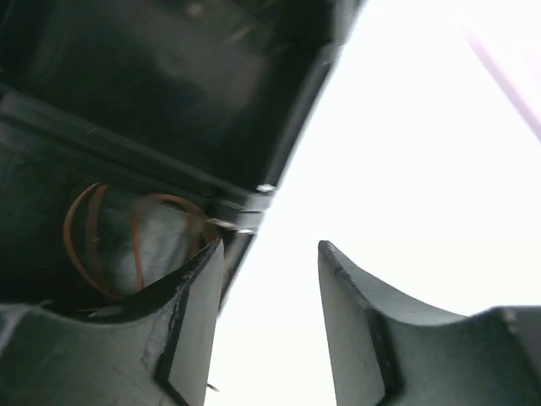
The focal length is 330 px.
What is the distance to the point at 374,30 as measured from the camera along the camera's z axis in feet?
0.837

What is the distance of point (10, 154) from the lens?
0.180 metres

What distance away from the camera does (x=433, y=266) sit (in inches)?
14.30

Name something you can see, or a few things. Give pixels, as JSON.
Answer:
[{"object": "orange cable", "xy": [89, 241]}]

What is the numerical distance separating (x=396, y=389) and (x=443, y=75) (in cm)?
30.8

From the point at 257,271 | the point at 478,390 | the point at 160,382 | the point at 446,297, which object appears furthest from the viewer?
the point at 446,297

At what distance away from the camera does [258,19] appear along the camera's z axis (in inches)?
8.22

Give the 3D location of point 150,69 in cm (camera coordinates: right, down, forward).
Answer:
(-7.5, -8.2, 19.9)

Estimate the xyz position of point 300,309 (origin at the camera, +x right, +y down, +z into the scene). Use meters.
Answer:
(0.025, 0.095, 0.299)

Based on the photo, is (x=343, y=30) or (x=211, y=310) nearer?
(x=211, y=310)

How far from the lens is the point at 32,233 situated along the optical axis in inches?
7.67

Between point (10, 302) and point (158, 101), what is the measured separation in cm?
15.2

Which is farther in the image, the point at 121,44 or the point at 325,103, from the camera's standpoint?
the point at 325,103

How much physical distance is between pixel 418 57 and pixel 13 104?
11.21 inches

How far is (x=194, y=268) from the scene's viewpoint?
0.351ft

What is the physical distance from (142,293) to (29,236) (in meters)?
0.153

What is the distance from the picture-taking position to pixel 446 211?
0.348 m

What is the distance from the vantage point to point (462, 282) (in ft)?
1.295
